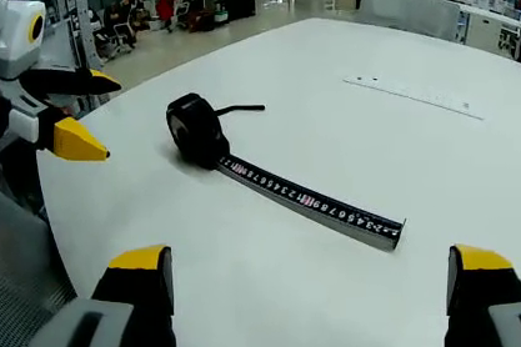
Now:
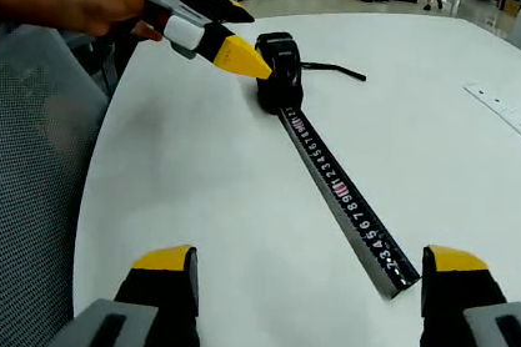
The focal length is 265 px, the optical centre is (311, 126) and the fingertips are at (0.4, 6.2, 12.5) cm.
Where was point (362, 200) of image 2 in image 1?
[329, 199]
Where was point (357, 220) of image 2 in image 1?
[335, 214]
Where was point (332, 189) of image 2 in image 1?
[301, 203]
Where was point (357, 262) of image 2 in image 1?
[350, 240]
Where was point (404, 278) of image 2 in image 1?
[393, 231]
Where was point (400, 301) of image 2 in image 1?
[400, 247]
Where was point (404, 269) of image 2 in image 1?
[389, 226]
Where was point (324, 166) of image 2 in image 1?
[283, 190]
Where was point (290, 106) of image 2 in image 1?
[222, 156]
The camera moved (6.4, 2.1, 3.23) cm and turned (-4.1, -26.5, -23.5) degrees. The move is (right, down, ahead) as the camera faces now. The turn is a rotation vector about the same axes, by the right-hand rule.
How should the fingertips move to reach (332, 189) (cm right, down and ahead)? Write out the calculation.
In image 1: (301, 203)
Lens distortion: small
Without the rotation = (301, 203) rotated by (4.1, 26.5, 23.5) degrees = (397, 202)
Parallax in x = 397 − 332 = 65 px
Pixels from centre = 397 − 311 = 86 px
Depth = (focal length × move right − pixels from centre × move ahead) / parallax = (265 × 6.4 − 86 × 3.23) / 65 = (1696 − 277.78) / 65 = 1418.22 / 65 = 21.8 cm
Right of the camera = (x − centre x) × depth / focal length = (332 − 311) × 21.8 / 265 = 1.7 cm
Down from the camera = (y − centre y) × depth / focal length = (189 − 126) × 21.8 / 265 = 5.2 cm
From the fingertips = (right, down, depth) − fingertips = (1.7, 5.2, 21.8) − (0.4, 6.2, 12.5) = (1.3, -1.0, 9.3) cm
If I closed now, would that point be between the fingertips? no
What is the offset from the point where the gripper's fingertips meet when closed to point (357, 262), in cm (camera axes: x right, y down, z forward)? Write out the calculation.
In image 1: (350, 240)
Lens distortion: too large to triangulate
Depth ≈ 18.3 cm
Right of the camera ≈ 3.6 cm
Down from the camera ≈ 10.6 cm
From the fingertips = (right, down, depth) − fingertips = (3.6, 10.6, 18.3) − (0.4, 6.2, 12.5) = (3.2, 4.4, 5.8) cm
If I closed now, would that point be between the fingertips? no
